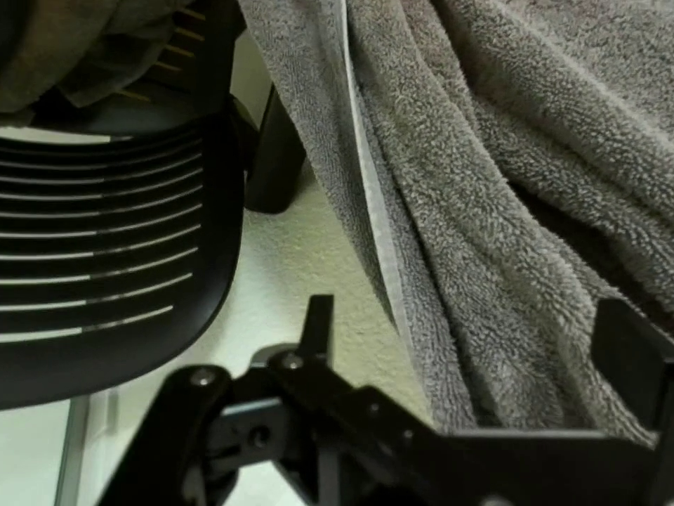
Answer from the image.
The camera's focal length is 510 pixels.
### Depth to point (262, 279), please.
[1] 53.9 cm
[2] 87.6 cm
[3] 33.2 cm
1

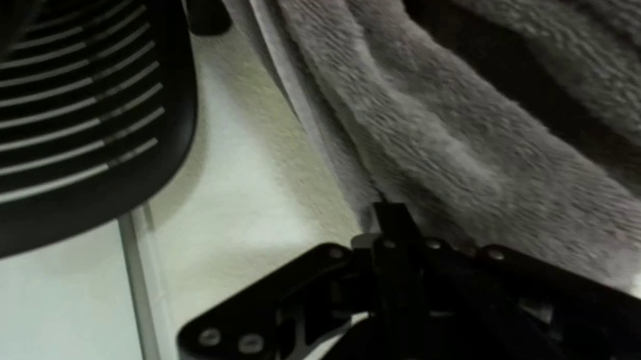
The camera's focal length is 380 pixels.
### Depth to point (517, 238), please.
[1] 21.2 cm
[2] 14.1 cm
2

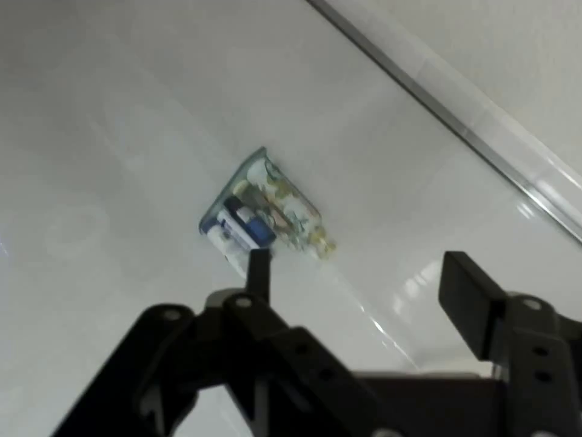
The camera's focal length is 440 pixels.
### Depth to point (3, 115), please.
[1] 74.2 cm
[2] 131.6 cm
2

